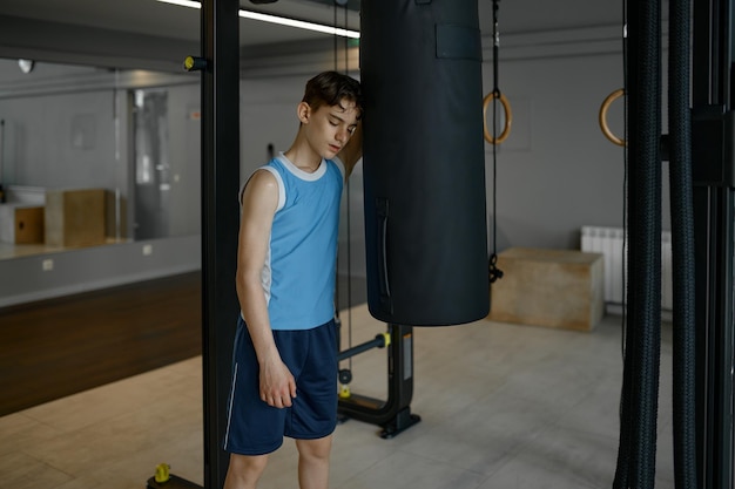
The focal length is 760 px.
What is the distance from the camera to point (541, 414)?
3982 mm

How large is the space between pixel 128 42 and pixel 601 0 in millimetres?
4735

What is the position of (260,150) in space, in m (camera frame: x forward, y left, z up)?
(9.27, 1.32, 1.15)

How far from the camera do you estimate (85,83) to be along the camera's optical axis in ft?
26.0

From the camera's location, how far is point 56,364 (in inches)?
197

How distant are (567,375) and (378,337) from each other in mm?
1568

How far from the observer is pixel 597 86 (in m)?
6.62

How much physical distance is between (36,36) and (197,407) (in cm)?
446

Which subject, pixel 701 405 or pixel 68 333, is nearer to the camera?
pixel 701 405

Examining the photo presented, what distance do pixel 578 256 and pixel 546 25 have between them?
203 cm

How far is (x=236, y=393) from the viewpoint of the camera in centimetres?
204

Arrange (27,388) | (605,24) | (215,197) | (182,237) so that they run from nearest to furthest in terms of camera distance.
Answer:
1. (215,197)
2. (27,388)
3. (605,24)
4. (182,237)

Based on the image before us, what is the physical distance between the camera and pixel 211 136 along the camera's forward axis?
2414 millimetres

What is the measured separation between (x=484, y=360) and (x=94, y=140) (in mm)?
5170

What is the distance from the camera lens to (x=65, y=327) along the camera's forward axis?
6074mm

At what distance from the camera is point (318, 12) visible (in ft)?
20.8

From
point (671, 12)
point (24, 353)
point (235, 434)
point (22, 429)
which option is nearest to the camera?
point (671, 12)

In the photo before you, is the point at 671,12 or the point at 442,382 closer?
the point at 671,12

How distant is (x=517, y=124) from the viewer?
7.12 m

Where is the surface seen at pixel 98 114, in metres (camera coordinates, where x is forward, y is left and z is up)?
(8.12, 2.90, 1.40)

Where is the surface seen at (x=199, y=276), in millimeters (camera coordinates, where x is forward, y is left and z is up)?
(8719, 1945, -366)

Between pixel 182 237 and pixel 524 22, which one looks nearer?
pixel 524 22

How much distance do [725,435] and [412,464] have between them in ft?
5.88
